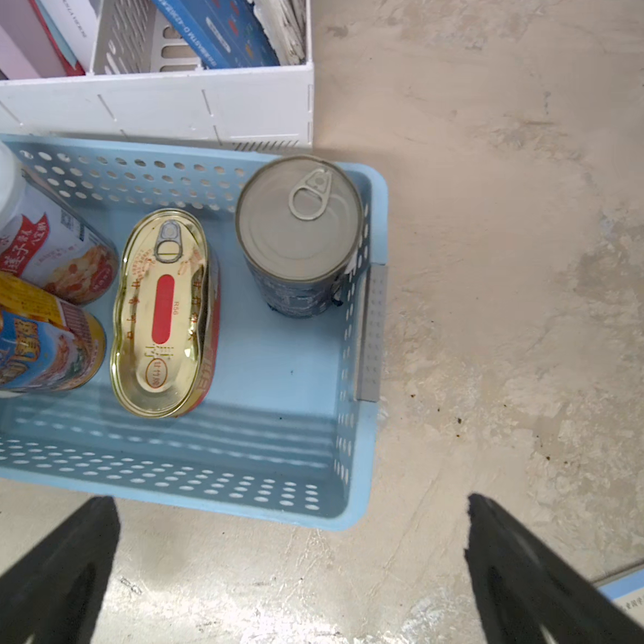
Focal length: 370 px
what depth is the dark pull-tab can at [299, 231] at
approximately 21.5 centimetres

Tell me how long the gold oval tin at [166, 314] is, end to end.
approximately 14.8 centimetres

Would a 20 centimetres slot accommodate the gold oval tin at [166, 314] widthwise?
yes

